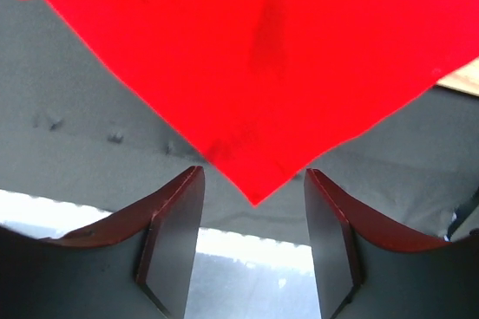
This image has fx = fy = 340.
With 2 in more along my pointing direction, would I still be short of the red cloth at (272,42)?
no
